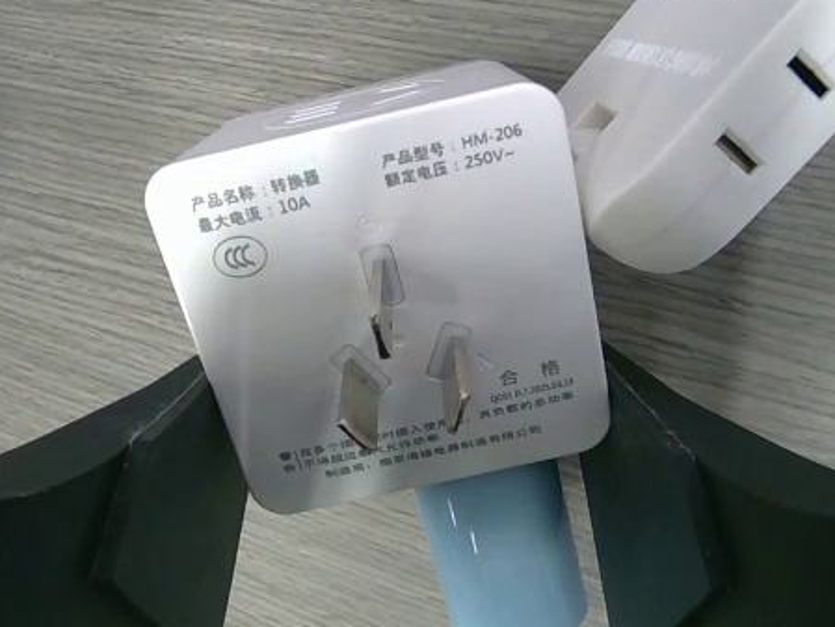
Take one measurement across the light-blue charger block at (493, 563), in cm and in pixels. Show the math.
Physical size ≈ 2.5 cm
Edges: (439, 576), (573, 545)
Apparent size = √((573 - 439)² + (576 - 545)²) = 138 px
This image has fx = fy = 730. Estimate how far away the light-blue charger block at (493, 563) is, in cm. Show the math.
Depth = focal length · physical size / apparent size = 730 · 2.5 / 138 = 13.2 cm
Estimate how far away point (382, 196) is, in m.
0.10
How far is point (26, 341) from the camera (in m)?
0.23
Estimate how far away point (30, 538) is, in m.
0.06
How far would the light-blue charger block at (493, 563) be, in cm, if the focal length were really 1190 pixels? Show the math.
Depth = focal length · physical size / apparent size = 1190 · 2.5 / 138 = 21.6 cm
